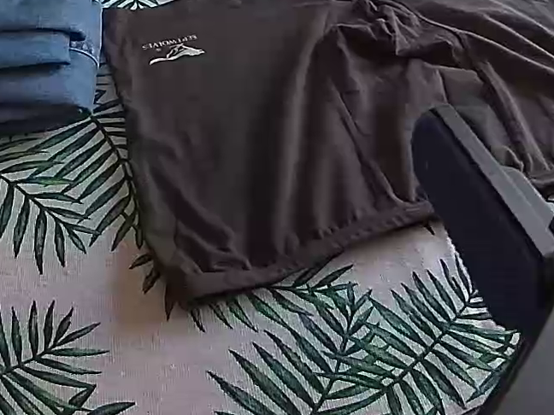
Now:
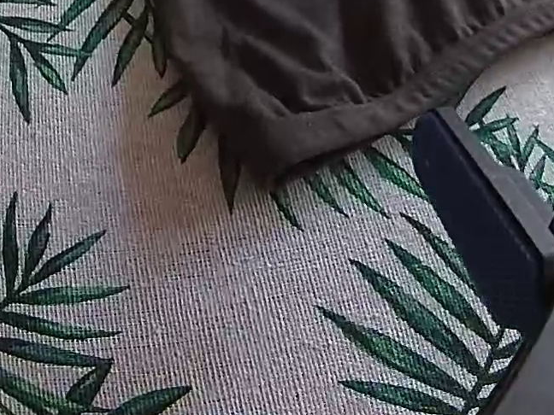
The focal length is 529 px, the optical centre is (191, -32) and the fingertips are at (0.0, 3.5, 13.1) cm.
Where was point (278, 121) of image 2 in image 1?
[193, 276]
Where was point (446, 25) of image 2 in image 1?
[313, 228]
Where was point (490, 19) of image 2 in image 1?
[345, 224]
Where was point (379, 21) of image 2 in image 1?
[269, 226]
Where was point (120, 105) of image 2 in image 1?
[114, 261]
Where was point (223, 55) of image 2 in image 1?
[173, 240]
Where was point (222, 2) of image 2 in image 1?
[178, 210]
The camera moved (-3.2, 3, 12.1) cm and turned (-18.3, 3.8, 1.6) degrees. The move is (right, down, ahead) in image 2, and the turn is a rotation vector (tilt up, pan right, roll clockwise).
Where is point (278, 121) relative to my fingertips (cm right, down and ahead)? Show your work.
In image 1: (193, 276)
Lens distortion: significant, but it mostly cancels in the depth
Corrected for the turn = (193, 276) rotated by (18.3, -3.8, -1.6) degrees = (165, 80)
Parallax in x = 165 - 278 = -113 px
Pixels from centre = 165 - 191 = -26 px
Depth = (focal length * move right - pixels from centre * move ahead) / parallax = (529 * (-3.2) - (-26) * 12.1) / (-113) = (-1692.8 - (-314.6)) / (-113) = -1378.2 / (-113) = 12.2 cm
Right of the camera ~ 2.1 cm
Down from the camera ~ 3.7 cm
Offset = (right, down, depth) - fingertips = (2.1, 3.7, 12.2) - (0.0, 3.5, 13.1) = (2.1, 0.2, -0.9) cm
Is that point where the fingertips would close? maybe
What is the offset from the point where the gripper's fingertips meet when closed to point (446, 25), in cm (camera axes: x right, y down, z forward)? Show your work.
In image 1: (313, 228)
Lens distortion: significant, but it mostly cancels in the depth
Corrected for the turn = (313, 228) rotated by (18.3, -3.8, -1.6) degrees = (271, 37)
Parallax in x = 271 - 446 = -175 px
Pixels from centre = 271 - 191 = 80 px
Depth = (focal length * move right - pixels from centre * move ahead) / parallax = (529 * (-3.2) - 80 * 12.1) / (-175) = (-1692.8 - 968) / (-175) = -2660.8 / (-175) = 15.2 cm
Right of the camera ~ 8.0 cm
Down from the camera ~ 1.8 cm
Offset = (right, down, depth) - fingertips = (8.0, 1.8, 15.2) - (0.0, 3.5, 13.1) = (8.0, -1.7, 2.1) cm
Is that point where the fingertips would close? no
